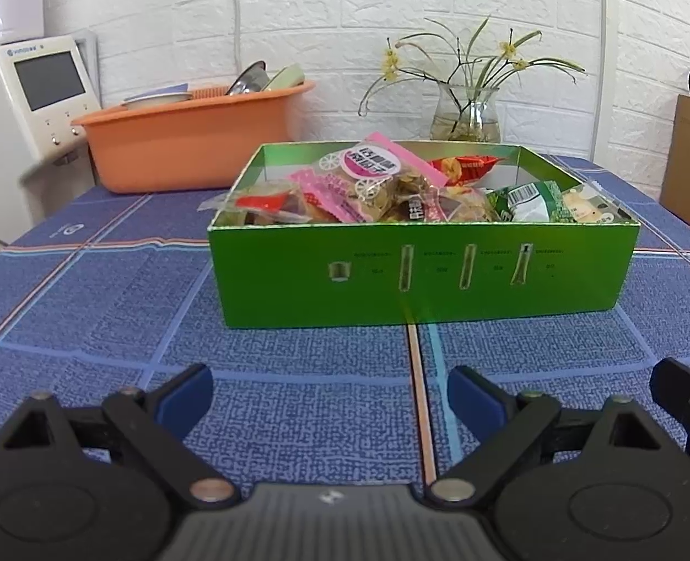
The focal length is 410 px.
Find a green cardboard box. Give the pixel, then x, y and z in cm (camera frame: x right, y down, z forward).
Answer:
(424,279), at (4.5, -0.1, 23.1)

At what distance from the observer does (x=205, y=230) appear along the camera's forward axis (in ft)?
1.225

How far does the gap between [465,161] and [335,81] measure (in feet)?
1.264

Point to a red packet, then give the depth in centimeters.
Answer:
(468,166), 33.3 centimeters

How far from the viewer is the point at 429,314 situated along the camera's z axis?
24.5 cm

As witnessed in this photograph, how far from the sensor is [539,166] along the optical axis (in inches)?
13.78

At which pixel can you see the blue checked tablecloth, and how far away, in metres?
(102, 323), 0.248 metres

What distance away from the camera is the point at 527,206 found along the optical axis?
0.768 feet

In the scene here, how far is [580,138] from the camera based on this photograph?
0.639 metres

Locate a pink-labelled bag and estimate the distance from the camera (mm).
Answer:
(369, 174), 261 mm

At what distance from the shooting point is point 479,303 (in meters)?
0.242

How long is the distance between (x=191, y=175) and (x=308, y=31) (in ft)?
1.077

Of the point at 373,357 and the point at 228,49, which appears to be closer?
the point at 373,357

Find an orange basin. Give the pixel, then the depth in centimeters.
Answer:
(190, 147), 43.3 centimeters

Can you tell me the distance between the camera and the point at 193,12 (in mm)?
556

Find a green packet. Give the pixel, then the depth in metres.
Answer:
(532, 202), 0.233 metres

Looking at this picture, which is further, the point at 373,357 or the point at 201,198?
the point at 201,198

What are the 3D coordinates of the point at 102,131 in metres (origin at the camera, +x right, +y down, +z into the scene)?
(-0.297, -0.181, 0.417)

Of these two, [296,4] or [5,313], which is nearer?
[5,313]

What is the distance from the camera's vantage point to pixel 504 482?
6.7 centimetres

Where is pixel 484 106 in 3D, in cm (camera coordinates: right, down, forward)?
(20.0, -24.7, 52.7)

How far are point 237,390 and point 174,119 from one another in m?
0.340

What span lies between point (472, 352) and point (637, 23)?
2.473 feet
